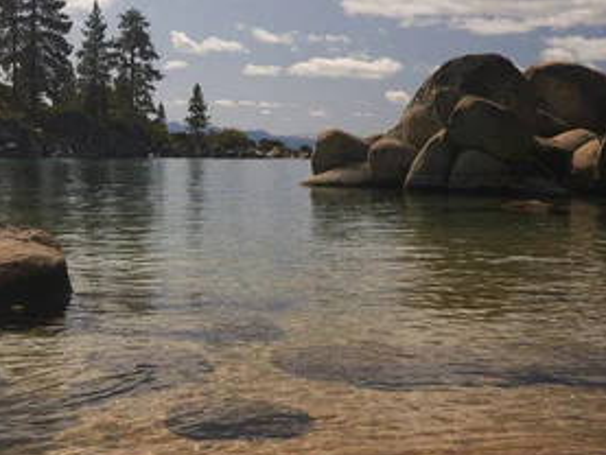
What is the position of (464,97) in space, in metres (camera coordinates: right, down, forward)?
(7.58, -6.14, 44.53)

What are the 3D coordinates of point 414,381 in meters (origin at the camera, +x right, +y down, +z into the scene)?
(1.10, 1.55, 9.14)

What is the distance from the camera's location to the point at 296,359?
391 inches

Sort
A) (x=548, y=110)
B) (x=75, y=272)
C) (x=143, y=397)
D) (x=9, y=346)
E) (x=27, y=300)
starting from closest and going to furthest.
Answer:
(x=143, y=397), (x=9, y=346), (x=27, y=300), (x=75, y=272), (x=548, y=110)

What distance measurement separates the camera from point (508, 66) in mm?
48162

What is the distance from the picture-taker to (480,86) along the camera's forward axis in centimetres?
4735

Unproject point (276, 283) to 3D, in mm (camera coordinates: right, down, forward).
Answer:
(-463, 966, 15551)

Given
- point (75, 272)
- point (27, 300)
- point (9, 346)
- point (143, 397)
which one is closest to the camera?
point (143, 397)

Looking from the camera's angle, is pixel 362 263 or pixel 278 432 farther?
pixel 362 263

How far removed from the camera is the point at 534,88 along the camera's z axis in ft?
167

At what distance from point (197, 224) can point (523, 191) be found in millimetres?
20592

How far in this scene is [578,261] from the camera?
19.8 m

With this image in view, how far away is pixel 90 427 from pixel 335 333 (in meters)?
4.72

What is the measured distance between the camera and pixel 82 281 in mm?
15051

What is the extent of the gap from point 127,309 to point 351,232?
1301 centimetres

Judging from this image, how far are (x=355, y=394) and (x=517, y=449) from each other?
5.83 feet

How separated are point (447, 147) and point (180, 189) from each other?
42.8 ft

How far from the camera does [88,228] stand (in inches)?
961

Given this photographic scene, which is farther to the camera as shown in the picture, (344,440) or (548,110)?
(548,110)

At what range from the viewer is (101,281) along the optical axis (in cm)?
1511

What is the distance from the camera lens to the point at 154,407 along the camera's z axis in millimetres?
7878

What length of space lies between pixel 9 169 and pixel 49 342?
55412mm

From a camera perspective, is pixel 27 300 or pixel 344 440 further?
pixel 27 300
